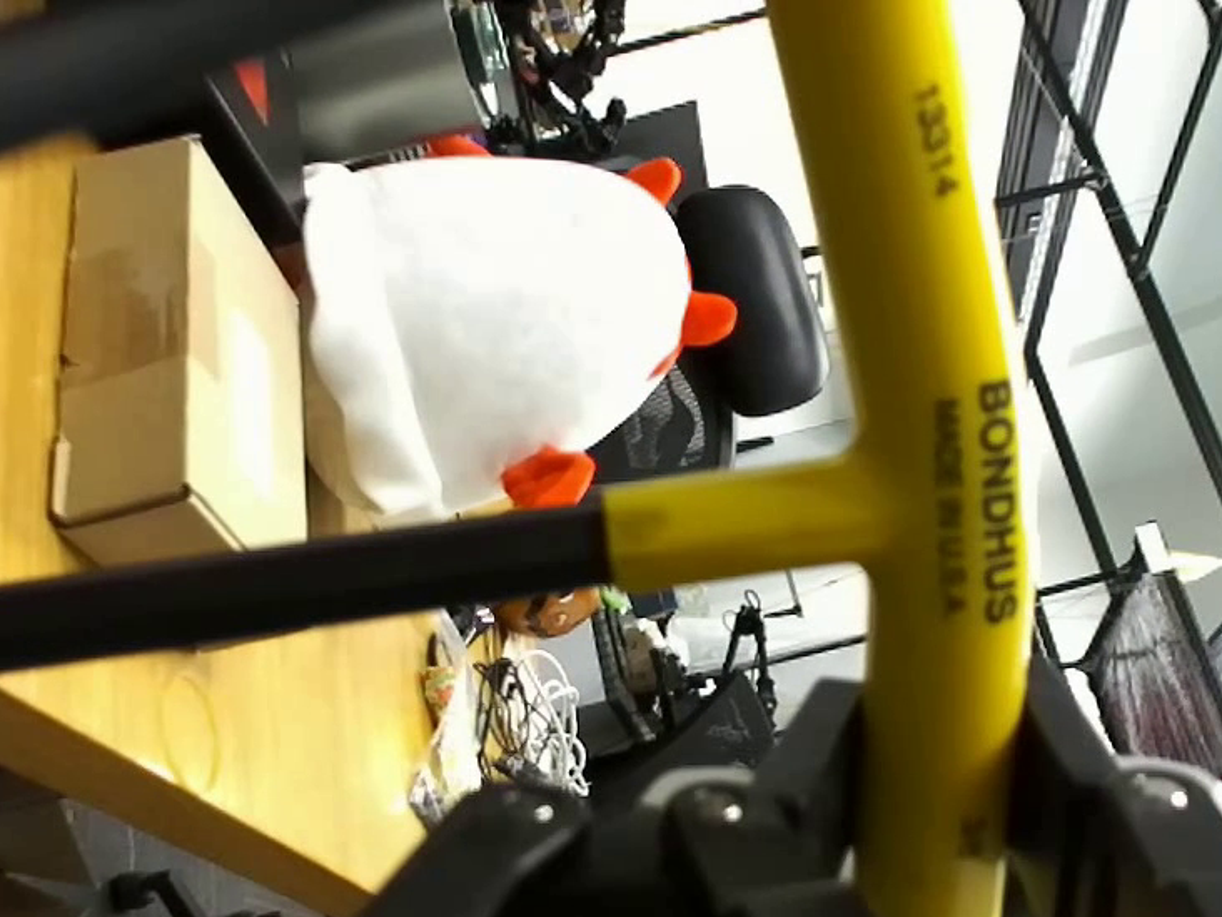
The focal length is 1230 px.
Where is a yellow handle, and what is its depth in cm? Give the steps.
Position in the image: (907, 506)
Endpoints: (606, 512), (1020, 490)
Apparent span = √((1020 − 606)² + (512 − 490)²) = 415 px
Actual span ≈ 4.2 cm
Depth = focal length × actual span / apparent span = 1230 × 4.2 / 415 = 12.4 cm
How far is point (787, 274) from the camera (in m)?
1.999
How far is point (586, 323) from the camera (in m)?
0.584
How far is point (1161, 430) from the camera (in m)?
5.374
